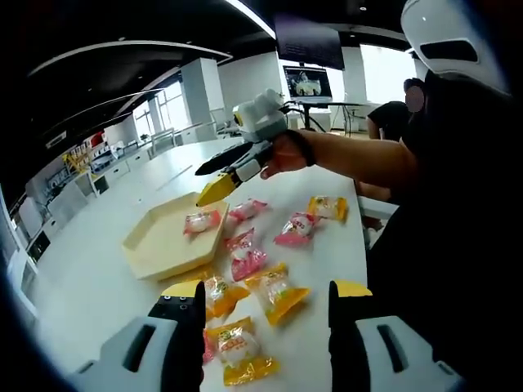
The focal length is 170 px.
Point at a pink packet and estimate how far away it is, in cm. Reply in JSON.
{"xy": [297, 232], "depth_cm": 22.3}
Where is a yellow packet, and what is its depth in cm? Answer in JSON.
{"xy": [237, 346], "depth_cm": 10.8}
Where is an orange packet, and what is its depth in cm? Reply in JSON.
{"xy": [328, 207], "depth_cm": 25.8}
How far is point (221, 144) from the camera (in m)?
0.894
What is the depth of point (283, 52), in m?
0.647
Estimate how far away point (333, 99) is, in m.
0.970
